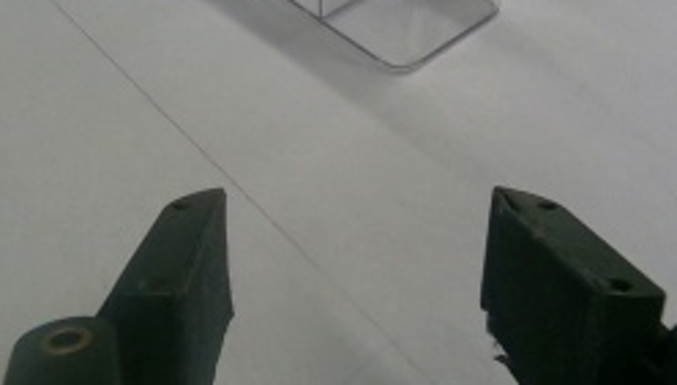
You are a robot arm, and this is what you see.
the spot at 432,255 depth from viewpoint = 17.0 centimetres.
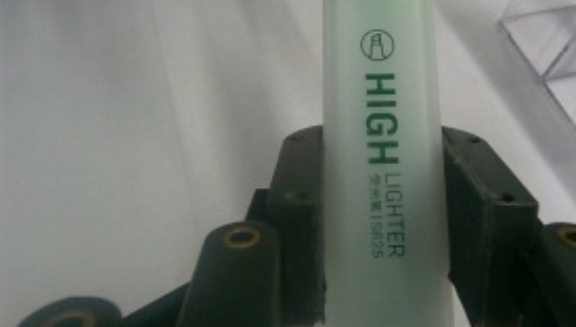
the spot at 246,244 depth from viewpoint = 6.7 centimetres.
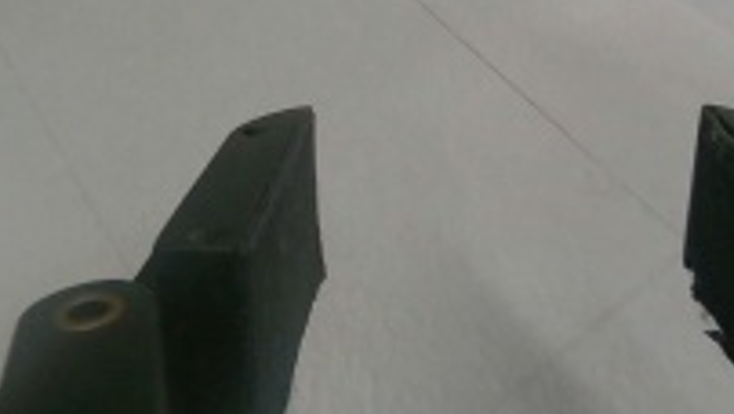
the spot at 601,96 depth from viewpoint = 17.9 centimetres.
